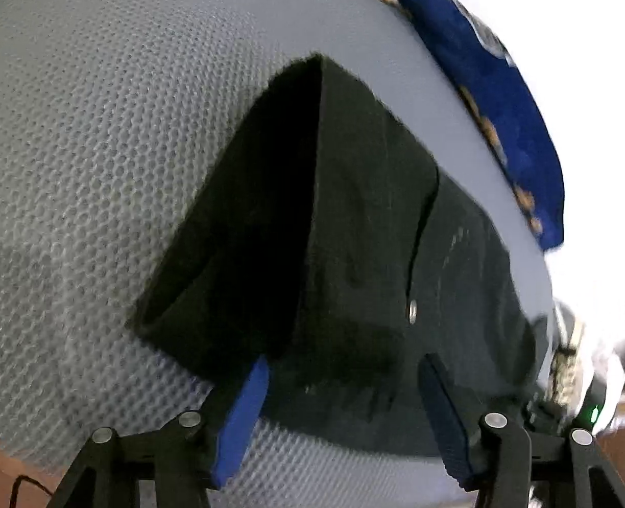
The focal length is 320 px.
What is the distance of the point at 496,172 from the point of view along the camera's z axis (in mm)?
484

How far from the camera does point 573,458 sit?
0.146 feet

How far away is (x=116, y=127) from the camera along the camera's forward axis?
125mm

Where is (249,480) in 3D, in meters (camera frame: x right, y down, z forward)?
(-0.037, 0.120, 0.135)

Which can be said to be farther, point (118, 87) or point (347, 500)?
point (347, 500)

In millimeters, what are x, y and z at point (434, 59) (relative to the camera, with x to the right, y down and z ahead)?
(181, -310, 397)

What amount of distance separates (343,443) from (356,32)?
37.1cm

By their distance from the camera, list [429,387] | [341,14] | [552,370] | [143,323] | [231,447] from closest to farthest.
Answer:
1. [231,447]
2. [429,387]
3. [143,323]
4. [341,14]
5. [552,370]

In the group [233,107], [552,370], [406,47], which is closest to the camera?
[233,107]

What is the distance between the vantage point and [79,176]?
0.112 m

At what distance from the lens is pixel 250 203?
157 mm

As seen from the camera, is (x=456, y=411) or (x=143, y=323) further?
(x=143, y=323)

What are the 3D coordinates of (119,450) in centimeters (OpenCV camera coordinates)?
(-5.3, 5.0, 5.9)

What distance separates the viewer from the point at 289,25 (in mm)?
211

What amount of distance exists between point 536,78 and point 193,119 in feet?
1.974

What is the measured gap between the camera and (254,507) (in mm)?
132

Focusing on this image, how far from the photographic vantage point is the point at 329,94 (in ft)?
0.426

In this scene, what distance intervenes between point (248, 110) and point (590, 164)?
74.3 centimetres

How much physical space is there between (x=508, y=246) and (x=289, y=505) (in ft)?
1.654

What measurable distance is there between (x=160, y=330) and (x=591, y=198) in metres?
0.890

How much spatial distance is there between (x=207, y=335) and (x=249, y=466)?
78 millimetres

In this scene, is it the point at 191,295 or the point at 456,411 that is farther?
the point at 191,295

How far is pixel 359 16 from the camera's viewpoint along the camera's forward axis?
0.922 ft
